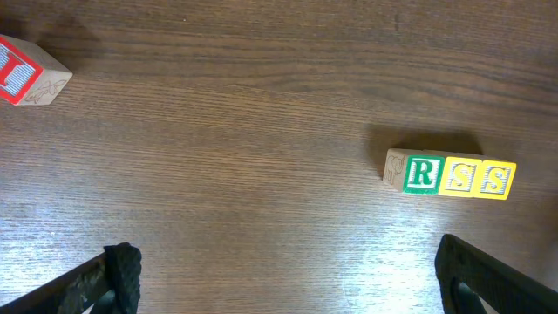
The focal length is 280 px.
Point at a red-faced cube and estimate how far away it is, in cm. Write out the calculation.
Pixel: (36, 77)
Edge pixels: (36, 44), (36, 104)
Size in pixels = 104 - 44 = 60 px
Physical size: about 3.9 cm
Distance = focal length * physical size / size in pixels = 280 * 3.9 / 60 = 18.2 cm
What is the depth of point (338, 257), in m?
0.251
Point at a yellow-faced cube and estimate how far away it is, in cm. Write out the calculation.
Pixel: (462, 168)
Edge pixels: (458, 196), (462, 157)
Size in pixels = sqrt((462 - 458)^2 + (196 - 157)^2) = 39 px
Physical size: about 3.0 cm
Distance = focal length * physical size / size in pixels = 280 * 3.0 / 39 = 21.5 cm
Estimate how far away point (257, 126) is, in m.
0.219
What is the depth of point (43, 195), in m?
0.210
